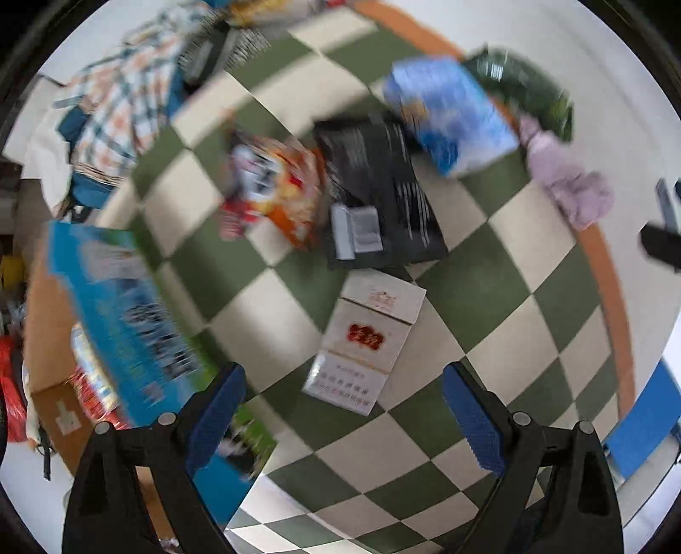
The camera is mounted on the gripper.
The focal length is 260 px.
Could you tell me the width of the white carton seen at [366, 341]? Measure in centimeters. 5.7 cm.
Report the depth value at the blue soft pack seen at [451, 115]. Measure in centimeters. 13.6 cm.
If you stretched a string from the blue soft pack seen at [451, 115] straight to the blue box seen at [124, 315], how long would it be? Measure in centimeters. 28.4 cm.
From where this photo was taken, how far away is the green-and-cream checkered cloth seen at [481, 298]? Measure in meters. 0.179 m.
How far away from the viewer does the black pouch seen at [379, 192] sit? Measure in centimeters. 17.3 cm.
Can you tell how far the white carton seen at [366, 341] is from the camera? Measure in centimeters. 18.7 cm.
